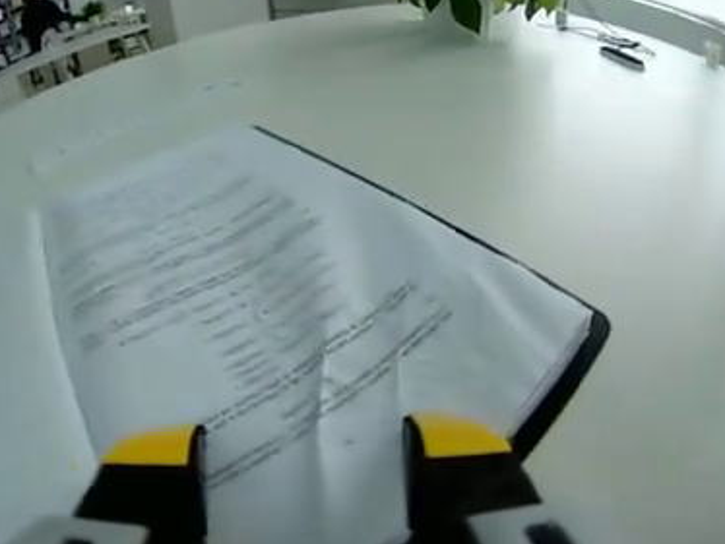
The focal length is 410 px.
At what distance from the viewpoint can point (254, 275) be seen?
17.6 cm

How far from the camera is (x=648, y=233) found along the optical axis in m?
0.214

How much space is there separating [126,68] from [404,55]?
0.565m

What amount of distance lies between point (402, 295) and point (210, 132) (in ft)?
0.875

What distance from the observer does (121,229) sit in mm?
206

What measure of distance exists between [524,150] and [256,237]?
0.219 m

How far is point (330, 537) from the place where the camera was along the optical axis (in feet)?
0.316

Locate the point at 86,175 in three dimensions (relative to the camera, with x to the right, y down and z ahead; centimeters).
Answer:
(-24.0, -8.2, 29.1)

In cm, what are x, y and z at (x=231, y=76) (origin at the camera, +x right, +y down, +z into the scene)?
(-17.4, -26.8, 49.1)

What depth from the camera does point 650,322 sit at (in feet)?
0.536

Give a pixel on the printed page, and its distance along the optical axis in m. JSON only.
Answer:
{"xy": [241, 277], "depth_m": 0.175}

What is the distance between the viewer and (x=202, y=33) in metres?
2.239

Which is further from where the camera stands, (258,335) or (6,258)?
(6,258)

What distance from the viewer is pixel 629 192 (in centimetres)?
24.8

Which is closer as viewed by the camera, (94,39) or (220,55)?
(220,55)

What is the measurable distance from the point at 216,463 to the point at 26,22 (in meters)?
4.601

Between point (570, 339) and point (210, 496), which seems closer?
point (210, 496)

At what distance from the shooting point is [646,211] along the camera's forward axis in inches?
9.07
